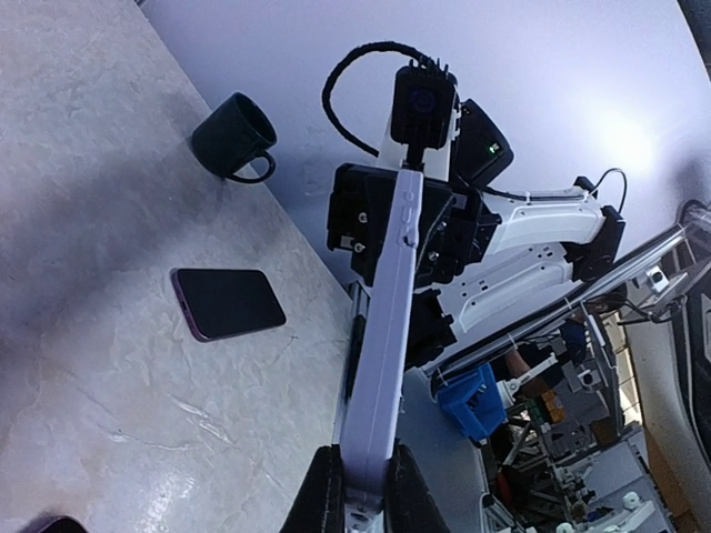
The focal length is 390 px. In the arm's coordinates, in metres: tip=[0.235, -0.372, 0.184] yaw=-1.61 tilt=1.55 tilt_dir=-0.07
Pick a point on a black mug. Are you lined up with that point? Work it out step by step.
Black mug: at (236, 136)
Where the gripper would land if it went straight down: (88, 530)
Offset right in the image ≈ -0.101 m, after correcting for the viewing angle (in raw pixels, the point is right of the landing spot)
Offset up in the image ≈ 0.420 m
Image right, in the arm's axes = (cos(yaw), sin(yaw)) = (cos(-1.61), sin(-1.61)) = (-0.039, -0.999)
Image up, in the arm's axes = (-sin(yaw), cos(yaw)) = (0.999, -0.039)
Move = offset right × image right + offset up × image up = -0.101 × (-0.039, -0.999) + 0.420 × (0.999, -0.039) = (0.424, 0.085) m
Target = tip + move = (0.235, -0.372) + (0.424, 0.085) = (0.659, -0.287) m
Length of the move = √(0.424² + 0.085²) = 0.432 m
Lined up (within 0.02 m)? 0.432 ≥ 0.02, so no
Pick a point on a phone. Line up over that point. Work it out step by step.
Phone: at (226, 304)
Where the gripper would land if it went straight down: (88, 530)
Offset right in the image ≈ 0.021 m
Offset up in the image ≈ 0.245 m
Image right, in the arm's axes = (cos(yaw), sin(yaw)) = (cos(-1.61), sin(-1.61)) = (-0.039, -0.999)
Image up, in the arm's axes = (-sin(yaw), cos(yaw)) = (0.999, -0.039)
Move = offset right × image right + offset up × image up = 0.021 × (-0.039, -0.999) + 0.245 × (0.999, -0.039) = (0.244, -0.031) m
Target = tip + move = (0.235, -0.372) + (0.244, -0.031) = (0.479, -0.403) m
Length of the move = √(0.244² + (-0.031)²) = 0.246 m
Already lined up (within 0.02 m)? 0.246 ≥ 0.02, so no
